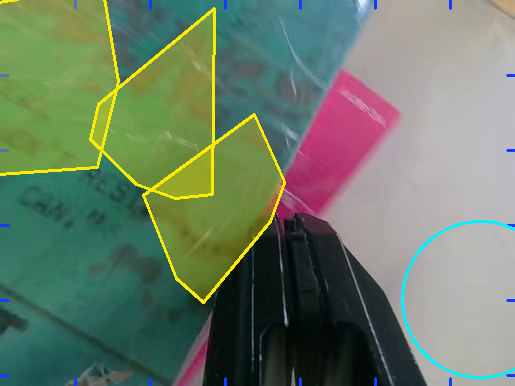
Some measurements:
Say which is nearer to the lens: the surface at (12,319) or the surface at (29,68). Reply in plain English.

The nearer to the camera, of the surface at (12,319) and the surface at (29,68), is the surface at (12,319).

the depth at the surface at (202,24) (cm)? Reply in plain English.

The z-distance from the camera to the surface at (202,24) is 11.6 cm.

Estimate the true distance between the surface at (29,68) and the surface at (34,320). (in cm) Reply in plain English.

The Euclidean distance from the surface at (29,68) to the surface at (34,320) measures 7.8 cm.

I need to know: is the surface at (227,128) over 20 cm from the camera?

no

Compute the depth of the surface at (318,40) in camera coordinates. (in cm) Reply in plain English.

The surface at (318,40) appears at a camera distance of 11.8 cm.

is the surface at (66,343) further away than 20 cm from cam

no

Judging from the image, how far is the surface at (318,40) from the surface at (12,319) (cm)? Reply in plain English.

The direct distance between the surface at (318,40) and the surface at (12,319) works out to 12.8 cm.

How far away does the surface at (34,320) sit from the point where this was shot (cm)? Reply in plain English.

In this image, the depth of the surface at (34,320) is roughly 7.7 cm.

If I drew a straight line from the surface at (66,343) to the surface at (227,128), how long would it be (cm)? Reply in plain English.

The distance separating the surface at (66,343) and the surface at (227,128) is roughly 7.4 cm.

